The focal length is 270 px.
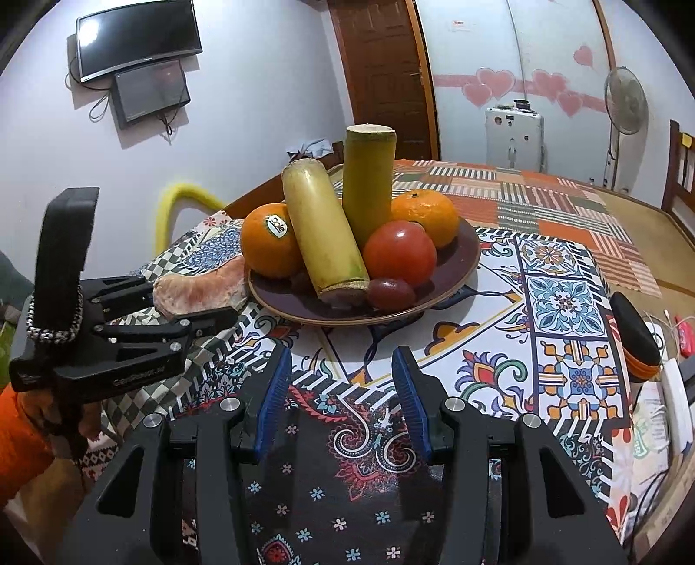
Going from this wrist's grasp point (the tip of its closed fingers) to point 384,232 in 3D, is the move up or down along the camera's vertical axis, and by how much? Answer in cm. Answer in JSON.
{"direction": "up", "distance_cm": 7.1}

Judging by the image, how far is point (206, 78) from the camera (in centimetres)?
104.9

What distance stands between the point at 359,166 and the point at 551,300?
172 millimetres

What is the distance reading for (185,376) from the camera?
169 mm

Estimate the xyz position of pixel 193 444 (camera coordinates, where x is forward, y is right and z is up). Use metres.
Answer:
(0.062, -0.044, -0.047)

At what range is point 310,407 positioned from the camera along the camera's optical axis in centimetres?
13.7

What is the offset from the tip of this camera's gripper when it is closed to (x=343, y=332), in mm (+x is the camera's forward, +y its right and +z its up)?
(48, 2, 7)

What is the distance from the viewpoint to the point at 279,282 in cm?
21.3

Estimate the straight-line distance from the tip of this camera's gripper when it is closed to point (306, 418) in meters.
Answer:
0.038

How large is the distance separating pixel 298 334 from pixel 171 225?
1323 mm

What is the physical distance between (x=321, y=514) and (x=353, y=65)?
3029 millimetres

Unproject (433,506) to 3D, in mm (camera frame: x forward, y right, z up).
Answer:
(83, 41, -96)

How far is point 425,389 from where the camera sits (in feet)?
0.280

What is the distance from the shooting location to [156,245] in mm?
1098

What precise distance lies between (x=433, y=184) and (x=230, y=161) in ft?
3.911

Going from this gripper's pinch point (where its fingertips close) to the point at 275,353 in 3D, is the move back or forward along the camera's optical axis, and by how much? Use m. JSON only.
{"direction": "back", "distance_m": 0.020}

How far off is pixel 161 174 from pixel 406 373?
1.433 m

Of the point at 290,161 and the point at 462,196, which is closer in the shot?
the point at 462,196

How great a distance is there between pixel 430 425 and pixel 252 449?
0.171 feet

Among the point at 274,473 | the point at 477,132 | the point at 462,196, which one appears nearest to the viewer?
the point at 274,473

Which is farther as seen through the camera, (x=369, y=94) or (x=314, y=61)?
(x=369, y=94)

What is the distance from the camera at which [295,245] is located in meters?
0.192

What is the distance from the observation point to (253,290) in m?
0.195

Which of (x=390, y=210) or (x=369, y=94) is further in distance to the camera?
(x=369, y=94)

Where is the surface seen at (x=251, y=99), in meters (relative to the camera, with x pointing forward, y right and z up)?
(1.394, -0.583, 1.257)

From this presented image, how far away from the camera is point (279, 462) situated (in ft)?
0.368

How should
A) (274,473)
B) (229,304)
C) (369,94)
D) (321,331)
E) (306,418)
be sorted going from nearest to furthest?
(274,473), (306,418), (321,331), (229,304), (369,94)
